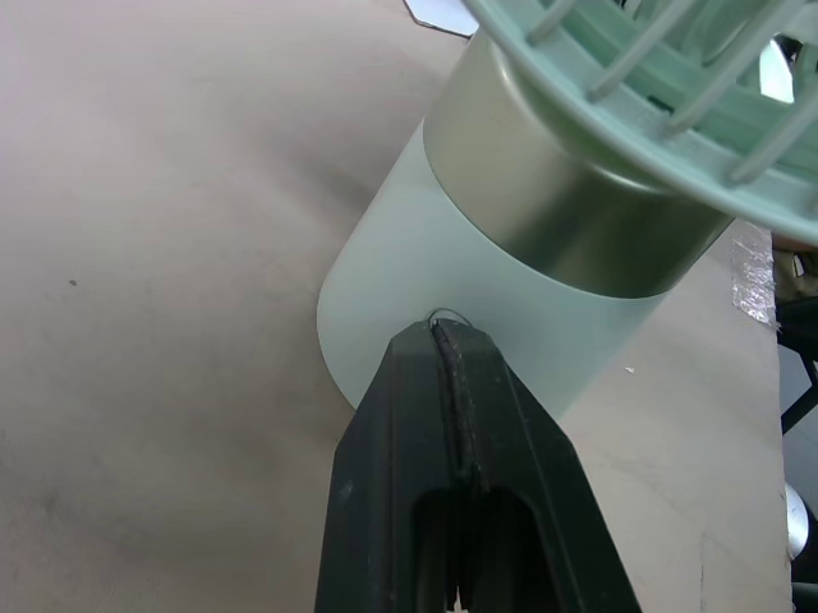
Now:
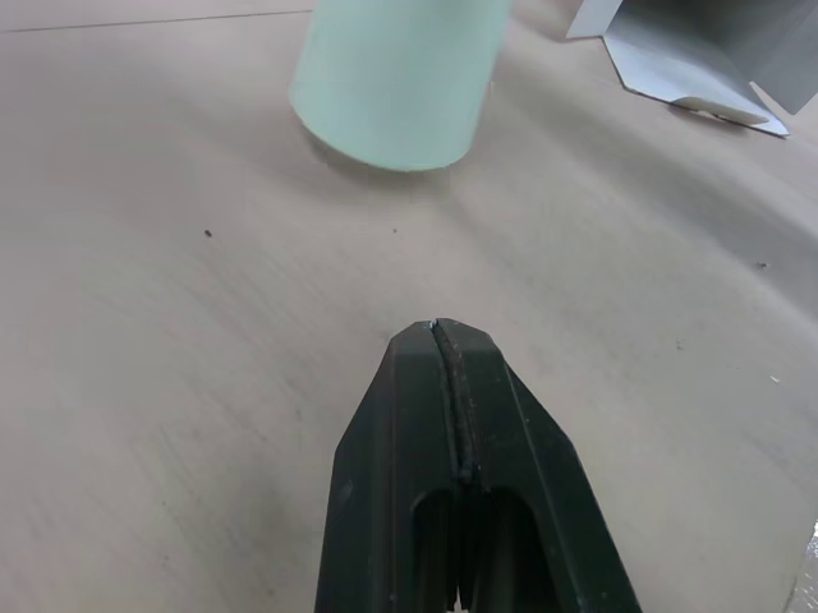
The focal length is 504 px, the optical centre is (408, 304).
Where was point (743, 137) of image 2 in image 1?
hidden
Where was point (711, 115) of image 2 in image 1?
hidden
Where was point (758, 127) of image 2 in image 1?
hidden
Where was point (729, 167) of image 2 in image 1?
hidden
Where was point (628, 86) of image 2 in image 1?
[419, 19]
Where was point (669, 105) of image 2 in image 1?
[466, 39]
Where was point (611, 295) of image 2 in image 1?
hidden
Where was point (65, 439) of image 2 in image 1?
out of view
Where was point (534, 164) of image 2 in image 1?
[308, 131]
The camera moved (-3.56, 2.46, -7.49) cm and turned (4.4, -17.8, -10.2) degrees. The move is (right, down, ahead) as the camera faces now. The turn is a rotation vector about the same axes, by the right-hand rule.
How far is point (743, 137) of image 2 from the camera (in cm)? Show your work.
In image 1: hidden, so can't triangulate
Depth by eye ≈ 39.6 cm
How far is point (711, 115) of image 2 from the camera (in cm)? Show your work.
In image 1: hidden, so can't triangulate
Depth by eye ≈ 40.8 cm
